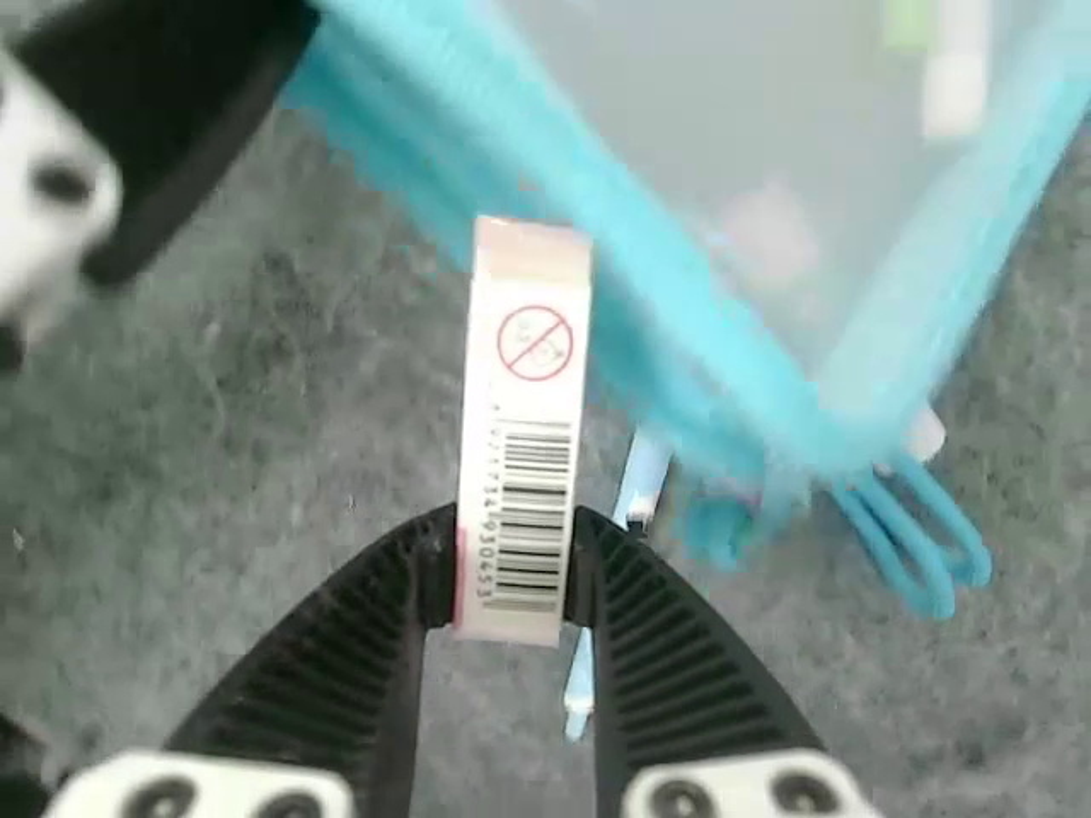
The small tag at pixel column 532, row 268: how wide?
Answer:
0.016 m.
